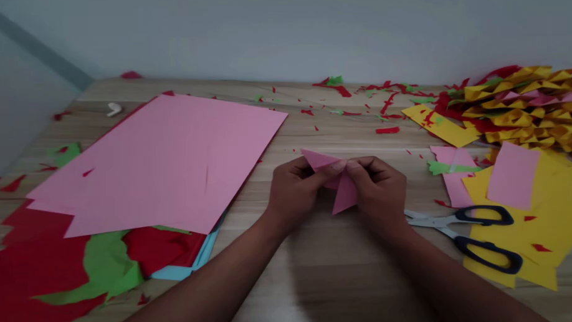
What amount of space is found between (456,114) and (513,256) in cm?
34.2

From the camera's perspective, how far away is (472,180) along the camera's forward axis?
0.250 metres

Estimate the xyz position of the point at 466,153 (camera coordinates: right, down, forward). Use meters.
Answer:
(0.310, -0.020, 0.285)

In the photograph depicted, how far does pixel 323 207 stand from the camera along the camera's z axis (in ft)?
0.857

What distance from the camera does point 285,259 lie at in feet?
0.735

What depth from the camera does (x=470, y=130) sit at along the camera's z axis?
0.317 m

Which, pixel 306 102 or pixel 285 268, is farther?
pixel 306 102

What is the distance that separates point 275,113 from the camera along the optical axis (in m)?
0.392

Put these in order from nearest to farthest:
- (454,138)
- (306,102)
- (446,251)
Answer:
(446,251) < (454,138) < (306,102)

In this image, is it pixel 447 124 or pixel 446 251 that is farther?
pixel 447 124

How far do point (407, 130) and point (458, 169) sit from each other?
0.419 ft

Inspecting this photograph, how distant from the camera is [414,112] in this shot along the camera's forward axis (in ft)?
1.193

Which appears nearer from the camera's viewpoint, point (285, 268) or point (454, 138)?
point (285, 268)

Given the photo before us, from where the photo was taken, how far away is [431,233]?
0.212 m

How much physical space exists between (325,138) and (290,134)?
63 millimetres

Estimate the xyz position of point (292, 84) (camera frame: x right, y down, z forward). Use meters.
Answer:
(0.020, -0.212, 0.451)

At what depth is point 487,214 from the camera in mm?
216

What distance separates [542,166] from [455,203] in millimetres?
181

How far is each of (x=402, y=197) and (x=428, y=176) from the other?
0.435 feet

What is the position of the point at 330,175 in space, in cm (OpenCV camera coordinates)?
(4.9, 2.1, 20.4)

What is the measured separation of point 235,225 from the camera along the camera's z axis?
0.271 metres

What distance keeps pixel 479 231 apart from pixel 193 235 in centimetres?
37.2

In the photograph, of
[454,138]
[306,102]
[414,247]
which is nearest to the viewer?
[414,247]
